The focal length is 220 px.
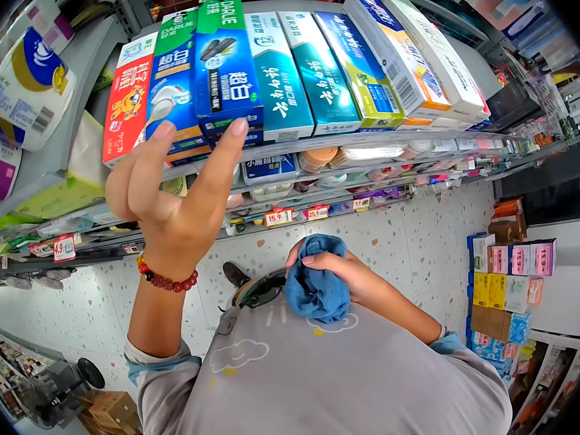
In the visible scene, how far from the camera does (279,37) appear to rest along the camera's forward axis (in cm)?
19.5

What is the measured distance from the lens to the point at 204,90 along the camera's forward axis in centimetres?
13.4

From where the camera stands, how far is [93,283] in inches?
41.31

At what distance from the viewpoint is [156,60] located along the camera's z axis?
14.2 cm

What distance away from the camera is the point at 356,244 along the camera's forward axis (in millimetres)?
1467

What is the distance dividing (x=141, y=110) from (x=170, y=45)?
0.078m

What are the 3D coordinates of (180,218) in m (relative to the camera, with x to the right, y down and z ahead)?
(-0.082, 0.001, 0.154)

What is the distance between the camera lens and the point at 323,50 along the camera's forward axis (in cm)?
19.9

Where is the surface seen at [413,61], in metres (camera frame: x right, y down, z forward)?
(0.135, -0.167, 0.169)

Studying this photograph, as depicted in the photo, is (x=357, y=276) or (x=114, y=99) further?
(x=357, y=276)

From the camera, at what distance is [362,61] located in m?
0.198

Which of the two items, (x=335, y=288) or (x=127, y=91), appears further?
(x=335, y=288)

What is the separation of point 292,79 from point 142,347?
15.05 inches

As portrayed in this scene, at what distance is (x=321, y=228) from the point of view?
1446 millimetres

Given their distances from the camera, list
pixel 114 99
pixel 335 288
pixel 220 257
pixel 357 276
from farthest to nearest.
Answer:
pixel 220 257 → pixel 357 276 → pixel 335 288 → pixel 114 99

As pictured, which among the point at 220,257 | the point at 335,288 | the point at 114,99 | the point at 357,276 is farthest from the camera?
the point at 220,257

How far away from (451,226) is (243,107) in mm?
2085

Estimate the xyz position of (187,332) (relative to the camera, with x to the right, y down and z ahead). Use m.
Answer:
(-0.656, 0.753, 1.204)

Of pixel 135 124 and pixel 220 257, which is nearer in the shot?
pixel 135 124

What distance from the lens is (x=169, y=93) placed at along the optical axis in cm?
13.9

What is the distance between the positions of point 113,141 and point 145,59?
0.313 ft

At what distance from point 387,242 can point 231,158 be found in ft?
5.058

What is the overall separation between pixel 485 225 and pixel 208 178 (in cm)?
256.0
